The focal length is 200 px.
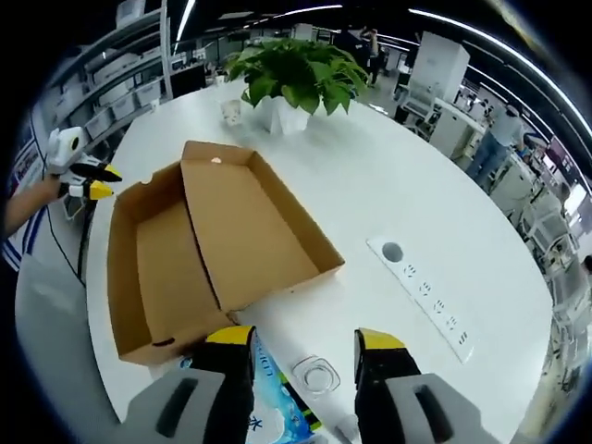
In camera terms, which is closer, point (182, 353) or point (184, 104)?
point (182, 353)

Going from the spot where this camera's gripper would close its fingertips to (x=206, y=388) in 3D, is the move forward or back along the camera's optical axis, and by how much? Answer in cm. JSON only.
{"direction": "back", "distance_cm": 8.1}

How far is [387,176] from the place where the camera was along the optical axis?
442 millimetres

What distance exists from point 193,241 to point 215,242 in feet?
0.394

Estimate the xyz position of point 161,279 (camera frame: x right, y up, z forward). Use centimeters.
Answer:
(-23.3, -6.7, 24.7)

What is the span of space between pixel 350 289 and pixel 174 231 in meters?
0.319

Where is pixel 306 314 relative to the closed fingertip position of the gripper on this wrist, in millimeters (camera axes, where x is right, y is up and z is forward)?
(-11, -48, 122)

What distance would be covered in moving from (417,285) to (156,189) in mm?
503

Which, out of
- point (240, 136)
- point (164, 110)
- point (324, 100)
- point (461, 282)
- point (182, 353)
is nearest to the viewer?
point (182, 353)

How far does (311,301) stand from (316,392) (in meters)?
0.129

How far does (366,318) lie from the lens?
251 millimetres

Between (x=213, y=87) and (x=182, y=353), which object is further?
(x=213, y=87)

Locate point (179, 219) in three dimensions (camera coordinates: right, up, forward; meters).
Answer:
(-0.240, 0.035, 0.314)

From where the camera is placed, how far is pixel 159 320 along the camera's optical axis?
0.211 meters

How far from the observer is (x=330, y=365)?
212 mm

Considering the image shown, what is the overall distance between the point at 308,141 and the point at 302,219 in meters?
0.312

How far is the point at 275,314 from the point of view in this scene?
246 mm

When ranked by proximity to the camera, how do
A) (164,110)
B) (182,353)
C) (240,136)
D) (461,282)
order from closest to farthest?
(182,353), (461,282), (240,136), (164,110)

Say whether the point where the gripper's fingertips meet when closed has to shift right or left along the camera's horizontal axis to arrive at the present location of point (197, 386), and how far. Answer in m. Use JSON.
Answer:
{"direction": "left", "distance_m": 0.050}

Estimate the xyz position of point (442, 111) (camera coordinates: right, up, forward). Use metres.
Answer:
(1.847, 1.718, 1.736)

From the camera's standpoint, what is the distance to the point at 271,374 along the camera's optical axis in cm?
17.3

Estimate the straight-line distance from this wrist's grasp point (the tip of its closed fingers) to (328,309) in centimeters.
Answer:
13.6

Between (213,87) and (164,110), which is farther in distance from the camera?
(213,87)

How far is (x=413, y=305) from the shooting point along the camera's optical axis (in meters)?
0.264

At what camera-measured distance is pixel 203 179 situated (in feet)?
0.906

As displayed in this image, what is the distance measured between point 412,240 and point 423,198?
0.507ft

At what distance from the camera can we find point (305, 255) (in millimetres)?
292
